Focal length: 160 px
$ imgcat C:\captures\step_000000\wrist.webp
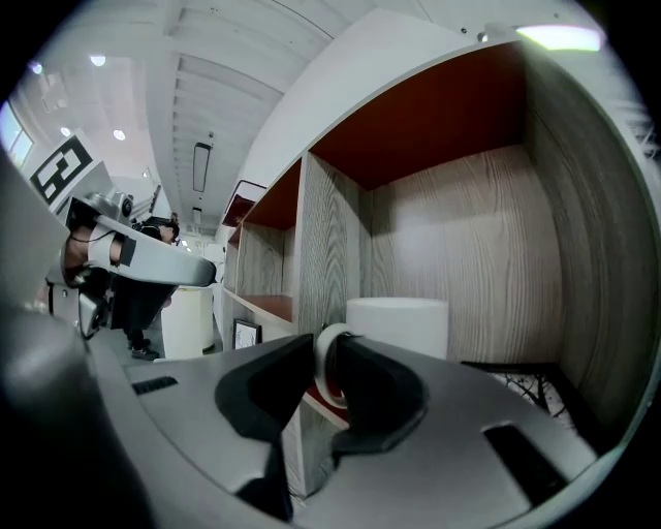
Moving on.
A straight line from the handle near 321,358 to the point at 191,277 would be 11.9 cm long.
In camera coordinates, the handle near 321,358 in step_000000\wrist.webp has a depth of 9.7 cm.
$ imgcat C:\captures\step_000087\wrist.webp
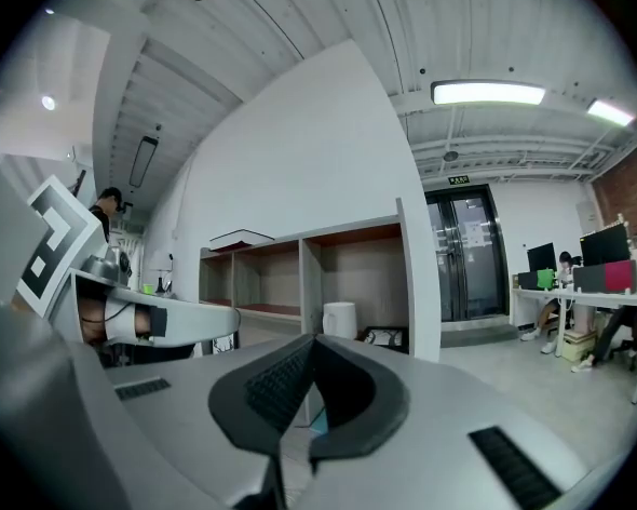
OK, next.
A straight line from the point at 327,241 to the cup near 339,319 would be 21.4 cm long.
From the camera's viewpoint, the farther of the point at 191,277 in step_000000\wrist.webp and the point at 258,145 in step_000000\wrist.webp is the point at 258,145 in step_000000\wrist.webp.
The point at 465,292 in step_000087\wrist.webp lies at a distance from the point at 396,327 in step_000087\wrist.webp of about 286.5 cm.
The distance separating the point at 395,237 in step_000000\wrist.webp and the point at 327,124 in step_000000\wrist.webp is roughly 40.5 cm.
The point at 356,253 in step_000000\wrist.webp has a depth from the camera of 21.2 cm.
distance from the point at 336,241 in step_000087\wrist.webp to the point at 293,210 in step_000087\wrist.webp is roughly 25.2 cm
